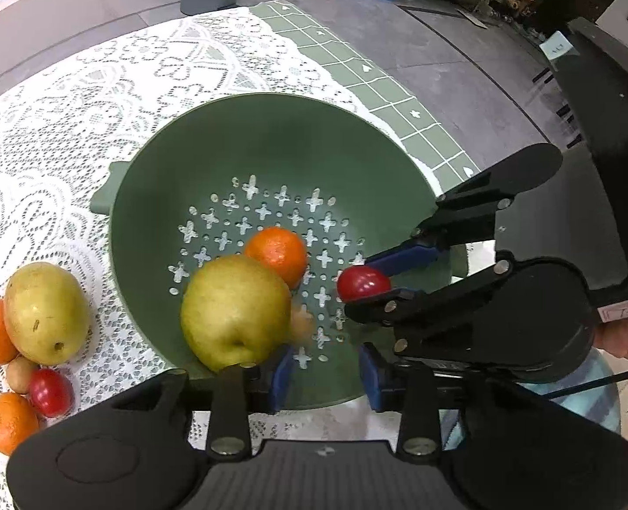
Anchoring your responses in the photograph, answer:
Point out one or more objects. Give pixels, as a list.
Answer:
- small brown round fruit (21, 373)

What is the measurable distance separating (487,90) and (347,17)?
839mm

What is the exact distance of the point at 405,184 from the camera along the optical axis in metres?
0.221

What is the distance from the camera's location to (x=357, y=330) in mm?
225

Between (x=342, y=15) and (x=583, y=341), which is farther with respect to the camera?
(x=342, y=15)

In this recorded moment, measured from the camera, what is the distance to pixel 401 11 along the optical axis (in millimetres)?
1630

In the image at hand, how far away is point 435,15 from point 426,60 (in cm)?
100.0

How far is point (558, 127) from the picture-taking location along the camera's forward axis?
1681 millimetres

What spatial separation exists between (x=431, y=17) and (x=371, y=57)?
1167mm

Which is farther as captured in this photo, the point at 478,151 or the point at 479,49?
the point at 479,49

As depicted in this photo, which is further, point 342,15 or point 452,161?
point 342,15

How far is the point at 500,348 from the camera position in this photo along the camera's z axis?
96 millimetres

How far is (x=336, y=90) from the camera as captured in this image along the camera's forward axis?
355 mm

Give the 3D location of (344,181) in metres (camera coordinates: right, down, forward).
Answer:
(0.024, -0.059, 0.254)

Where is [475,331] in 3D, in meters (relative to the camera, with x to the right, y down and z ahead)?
(0.061, 0.028, 0.110)

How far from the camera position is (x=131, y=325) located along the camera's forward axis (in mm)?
197

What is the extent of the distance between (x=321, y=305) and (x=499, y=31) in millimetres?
3728

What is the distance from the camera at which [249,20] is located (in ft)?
1.261
